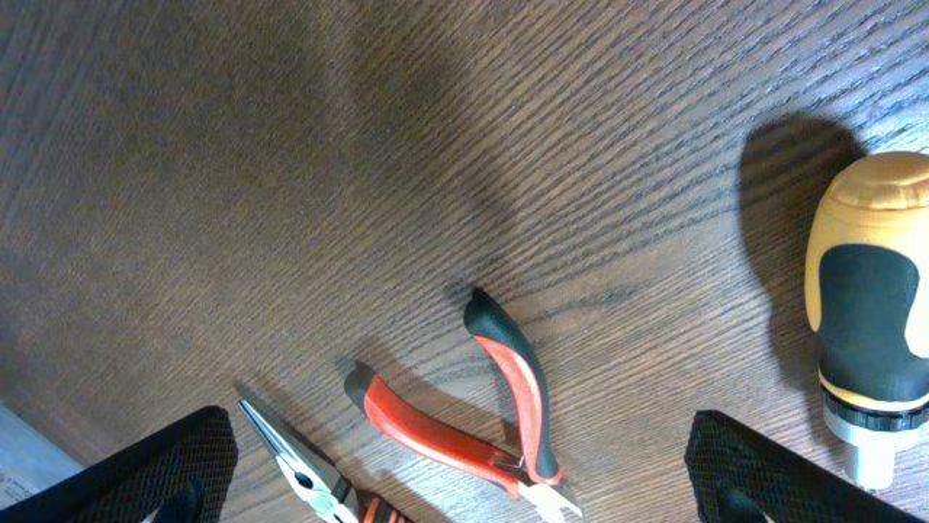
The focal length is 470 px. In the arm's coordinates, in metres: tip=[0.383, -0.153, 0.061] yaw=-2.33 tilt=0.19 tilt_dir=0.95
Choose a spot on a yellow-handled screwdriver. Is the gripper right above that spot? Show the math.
Yellow-handled screwdriver: pixel (871, 307)
Going straight down, the gripper lands at: (501, 275)
Error right in the image ≈ 0.092 m
Error up in the image ≈ 0.015 m, ignoring height (the point only appears below the landing spot because of the viewpoint)
Image right, in the arm's axes = (cos(yaw), sin(yaw)) = (cos(-2.33), sin(-2.33)) = (-0.688, -0.725)
Image up, in the arm's axes = (-sin(yaw), cos(yaw)) = (0.725, -0.688)
Move = error right · image right + error up · image up = 0.092 · (-0.688, -0.725) + 0.015 · (0.725, -0.688) = (-0.052, -0.077) m
Goal = tip + move = (0.383, -0.153) + (-0.052, -0.077) = (0.331, -0.230) m
Length of the move = √((-0.052)² + (-0.077)²) = 0.093 m
Lined up (within 0.02 m)? 0.093 ≥ 0.02, so no
